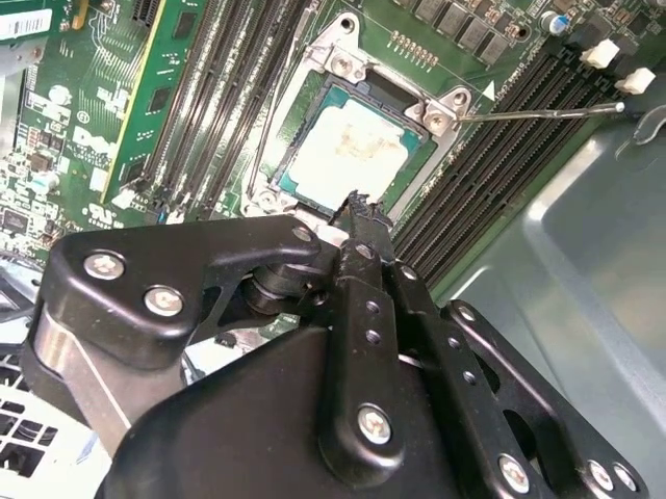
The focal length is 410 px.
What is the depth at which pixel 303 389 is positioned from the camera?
7.0 centimetres

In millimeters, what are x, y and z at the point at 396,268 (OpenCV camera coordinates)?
(21, 7, 129)

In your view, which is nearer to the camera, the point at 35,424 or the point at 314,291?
the point at 314,291

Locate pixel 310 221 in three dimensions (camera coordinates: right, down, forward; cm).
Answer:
(-1.0, -1.3, 20.3)

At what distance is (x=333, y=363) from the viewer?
0.07 metres

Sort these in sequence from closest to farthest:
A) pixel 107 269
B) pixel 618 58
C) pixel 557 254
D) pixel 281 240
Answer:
pixel 107 269 → pixel 281 240 → pixel 618 58 → pixel 557 254

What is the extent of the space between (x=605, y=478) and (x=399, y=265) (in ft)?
0.24

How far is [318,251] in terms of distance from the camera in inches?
4.44

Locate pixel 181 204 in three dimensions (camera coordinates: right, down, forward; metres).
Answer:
(-0.071, -0.021, 0.195)

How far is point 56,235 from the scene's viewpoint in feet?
0.70

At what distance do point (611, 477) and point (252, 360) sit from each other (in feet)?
0.25

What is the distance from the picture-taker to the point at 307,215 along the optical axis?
0.20 metres

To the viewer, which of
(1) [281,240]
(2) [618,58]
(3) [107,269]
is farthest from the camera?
(2) [618,58]

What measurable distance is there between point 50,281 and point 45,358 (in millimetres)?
17

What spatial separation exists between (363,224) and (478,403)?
8.0cm

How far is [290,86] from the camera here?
0.562ft

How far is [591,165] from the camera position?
0.608 ft

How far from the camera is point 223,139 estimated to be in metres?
0.18

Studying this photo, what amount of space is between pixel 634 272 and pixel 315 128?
13.2cm

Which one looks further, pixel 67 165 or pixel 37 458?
pixel 37 458

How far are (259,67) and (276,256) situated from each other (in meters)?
0.10

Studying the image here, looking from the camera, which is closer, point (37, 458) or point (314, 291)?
point (314, 291)

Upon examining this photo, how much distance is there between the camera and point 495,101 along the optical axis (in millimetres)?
176
